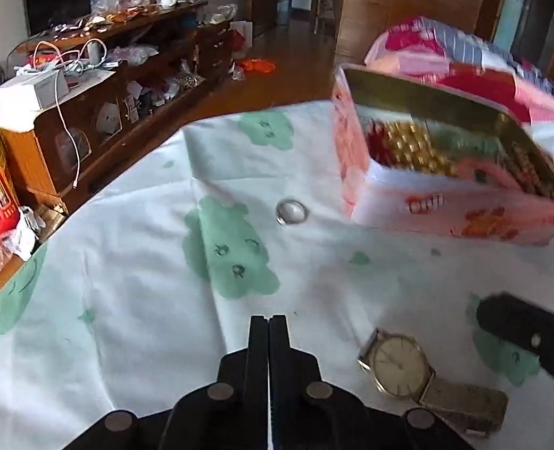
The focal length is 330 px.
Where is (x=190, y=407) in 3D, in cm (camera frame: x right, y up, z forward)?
(-2.0, -4.3, 6.7)

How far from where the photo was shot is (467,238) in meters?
0.207

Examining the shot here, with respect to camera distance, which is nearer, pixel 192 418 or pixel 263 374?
pixel 192 418

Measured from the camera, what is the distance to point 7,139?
0.764 m

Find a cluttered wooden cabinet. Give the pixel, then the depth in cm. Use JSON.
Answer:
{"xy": [111, 87], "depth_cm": 96.0}

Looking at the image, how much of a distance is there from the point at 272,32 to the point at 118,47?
8.359ft

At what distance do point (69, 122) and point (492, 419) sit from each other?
43.71 inches

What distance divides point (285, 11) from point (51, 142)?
137.87 inches

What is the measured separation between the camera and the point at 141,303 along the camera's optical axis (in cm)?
14.1

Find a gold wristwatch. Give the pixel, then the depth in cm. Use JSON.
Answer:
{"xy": [404, 366], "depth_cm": 12.3}

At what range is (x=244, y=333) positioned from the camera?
0.143 m

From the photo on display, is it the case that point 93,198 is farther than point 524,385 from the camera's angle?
Yes

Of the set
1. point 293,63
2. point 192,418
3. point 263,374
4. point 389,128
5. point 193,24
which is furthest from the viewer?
point 293,63

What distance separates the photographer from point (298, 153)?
0.785 ft

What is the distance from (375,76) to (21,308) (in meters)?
0.317

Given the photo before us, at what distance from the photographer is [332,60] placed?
2.555 meters

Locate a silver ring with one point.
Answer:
(290, 210)

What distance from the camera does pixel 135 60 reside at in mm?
1035

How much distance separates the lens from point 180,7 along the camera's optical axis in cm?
115.0

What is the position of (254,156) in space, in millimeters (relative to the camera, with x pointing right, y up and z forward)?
(-16, 49, 229)
